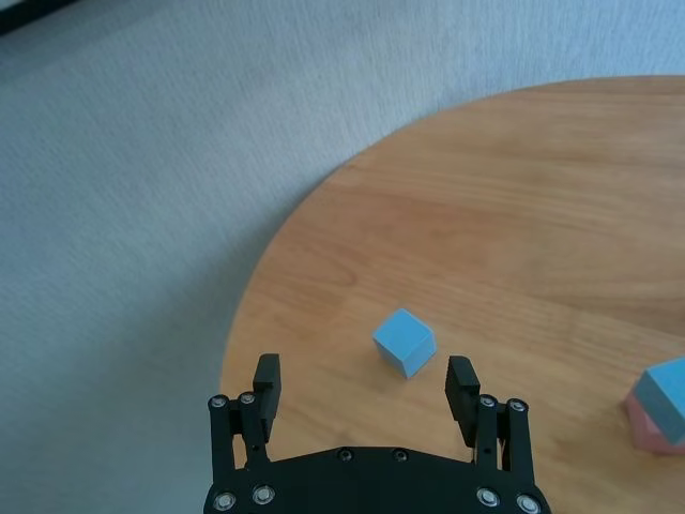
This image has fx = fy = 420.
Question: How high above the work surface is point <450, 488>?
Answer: 0.16 meters

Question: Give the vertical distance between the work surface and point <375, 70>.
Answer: 0.08 meters

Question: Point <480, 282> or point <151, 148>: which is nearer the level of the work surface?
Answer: point <480, 282>

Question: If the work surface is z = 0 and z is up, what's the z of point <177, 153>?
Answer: 0.10 meters

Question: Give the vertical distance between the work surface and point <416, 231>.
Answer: 0.00 meters

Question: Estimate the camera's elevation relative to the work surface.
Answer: 0.28 meters

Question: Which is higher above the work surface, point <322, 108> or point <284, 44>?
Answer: point <284, 44>

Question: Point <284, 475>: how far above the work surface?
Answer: 0.17 meters

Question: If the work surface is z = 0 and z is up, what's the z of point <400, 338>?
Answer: 0.03 meters

